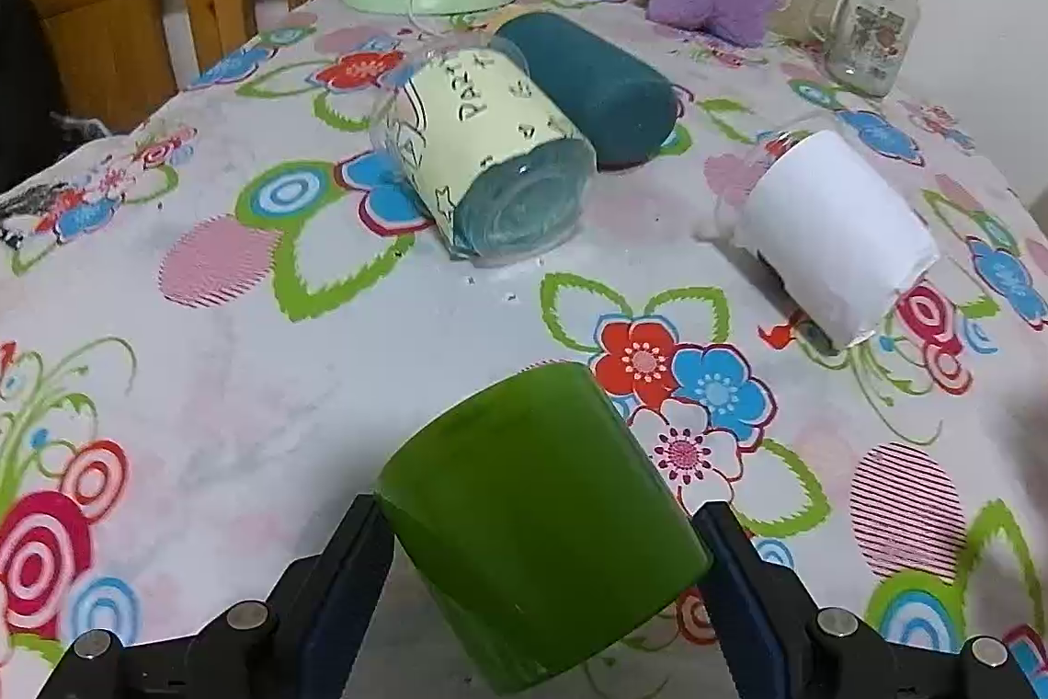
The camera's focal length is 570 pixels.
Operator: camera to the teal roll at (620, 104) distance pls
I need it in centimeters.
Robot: approx. 23.9 cm
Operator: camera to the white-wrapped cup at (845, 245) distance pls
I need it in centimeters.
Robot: approx. 18.0 cm
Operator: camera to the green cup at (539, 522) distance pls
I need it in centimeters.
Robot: approx. 8.4 cm
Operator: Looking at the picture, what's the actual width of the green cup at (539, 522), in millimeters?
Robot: approx. 45 mm
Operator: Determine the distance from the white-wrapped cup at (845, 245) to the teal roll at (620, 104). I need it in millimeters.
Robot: approx. 121 mm
